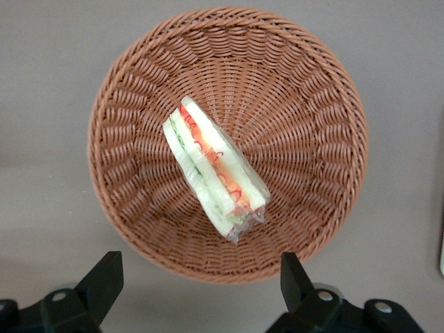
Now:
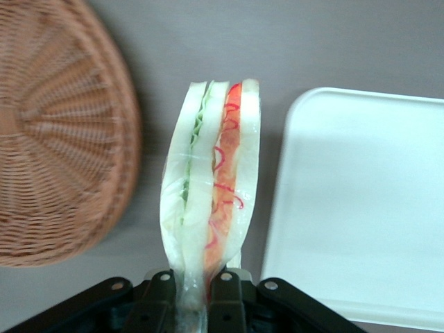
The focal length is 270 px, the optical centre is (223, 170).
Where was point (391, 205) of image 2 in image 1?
out of view
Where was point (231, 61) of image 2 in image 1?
[406, 75]
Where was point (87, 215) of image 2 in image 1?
[301, 224]
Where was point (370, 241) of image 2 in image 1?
out of view
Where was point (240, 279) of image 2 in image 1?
on the gripper
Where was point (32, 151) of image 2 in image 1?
hidden
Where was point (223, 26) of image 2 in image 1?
[399, 48]
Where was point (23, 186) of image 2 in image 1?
hidden
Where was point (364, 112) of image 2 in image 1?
out of view
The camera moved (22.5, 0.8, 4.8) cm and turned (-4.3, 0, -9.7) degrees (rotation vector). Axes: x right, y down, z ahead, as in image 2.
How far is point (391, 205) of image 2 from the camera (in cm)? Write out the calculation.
Match in image 1: out of view, so can't triangulate
Depth ≈ 29.3 cm
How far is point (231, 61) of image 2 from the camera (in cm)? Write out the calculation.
Match in image 1: (406, 75)
Lens distortion: small
Without the rotation = (406, 75) rotated by (4.3, 0, 9.7) degrees = (426, 85)
Parallax in x = 426 - 231 = 195 px
Pixels from centre = 426 - 223 = 203 px
Depth = (focal length * move right - pixels from centre * move ahead) / parallax = (270 * 22.5 - 203 * 4.8) / 195 = (6075 - 974.4) / 195 = 5100.6 / 195 = 26.2 cm
